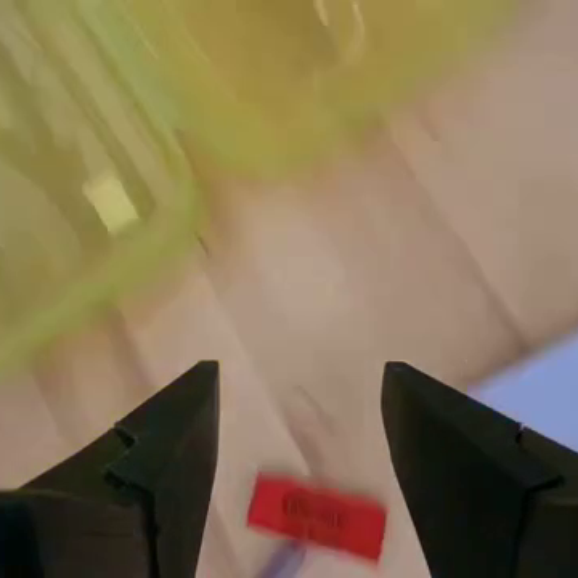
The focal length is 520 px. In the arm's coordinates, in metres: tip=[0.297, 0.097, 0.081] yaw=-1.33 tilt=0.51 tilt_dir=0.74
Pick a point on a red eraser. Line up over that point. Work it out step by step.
Red eraser: pixel (320, 516)
Where the gripper would land: (351, 361)
Offset right in the picture ≈ -0.011 m
Offset up in the picture ≈ -0.058 m
Picture right, in the arm's axes = (cos(yaw), sin(yaw)) = (cos(-1.33), sin(-1.33)) = (0.238, -0.971)
Picture up, in the arm's axes = (-sin(yaw), cos(yaw)) = (0.971, 0.238)
Move = offset right × picture right + offset up × picture up = -0.011 × (0.238, -0.971) + (-0.058) × (0.971, 0.238) = (-0.059, -0.003) m
Target = tip + move = (0.297, 0.097) + (-0.059, -0.003) = (0.238, 0.094) m
Distance to move = √((-0.059)² + (-0.003)²) = 0.059 m
Lined up already (within 0.02 m)? 0.059 ≥ 0.02, so no
